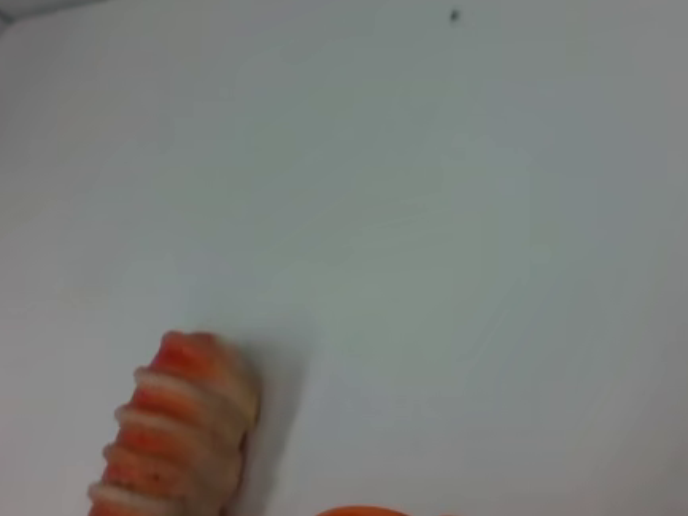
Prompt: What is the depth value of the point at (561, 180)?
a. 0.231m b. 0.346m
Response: b. 0.346m

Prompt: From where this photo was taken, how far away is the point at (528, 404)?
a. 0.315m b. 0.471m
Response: a. 0.315m

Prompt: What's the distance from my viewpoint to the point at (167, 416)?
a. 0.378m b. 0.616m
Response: a. 0.378m

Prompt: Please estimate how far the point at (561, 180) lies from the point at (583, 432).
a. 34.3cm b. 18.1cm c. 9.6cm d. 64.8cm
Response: c. 9.6cm

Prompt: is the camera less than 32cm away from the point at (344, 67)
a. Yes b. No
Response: b. No

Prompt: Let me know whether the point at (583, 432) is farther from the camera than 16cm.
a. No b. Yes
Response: b. Yes

